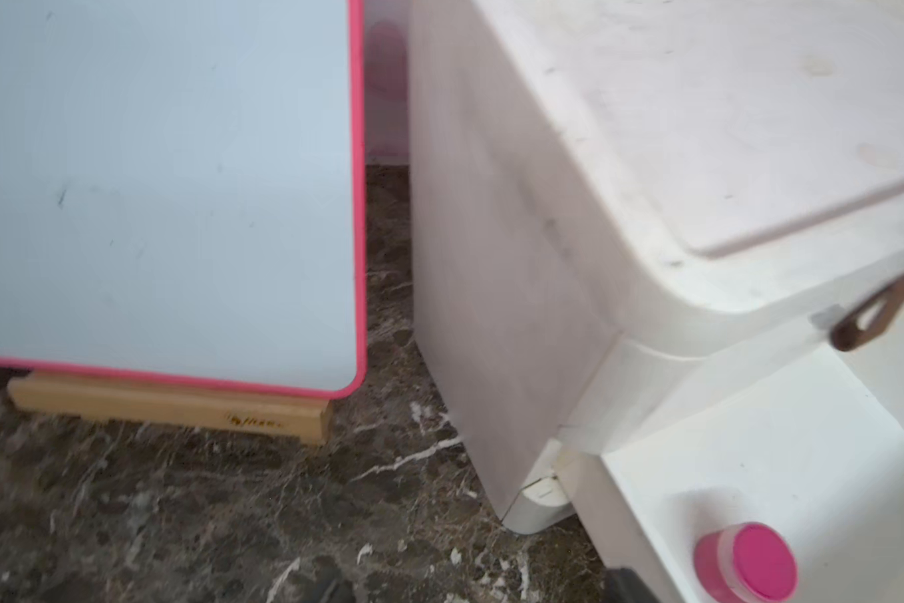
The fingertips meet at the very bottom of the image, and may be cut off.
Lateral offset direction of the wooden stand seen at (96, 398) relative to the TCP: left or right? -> Left
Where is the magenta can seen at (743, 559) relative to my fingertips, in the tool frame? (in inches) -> 4.9 inches right, 3.7 inches down and 3.2 inches forward
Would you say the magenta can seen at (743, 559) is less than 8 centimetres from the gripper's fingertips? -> No
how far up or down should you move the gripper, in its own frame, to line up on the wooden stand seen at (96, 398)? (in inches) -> 2.6 inches down
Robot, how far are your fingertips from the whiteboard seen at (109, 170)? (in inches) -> Approximately 10.4 inches
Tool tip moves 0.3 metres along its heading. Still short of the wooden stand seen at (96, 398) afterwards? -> No
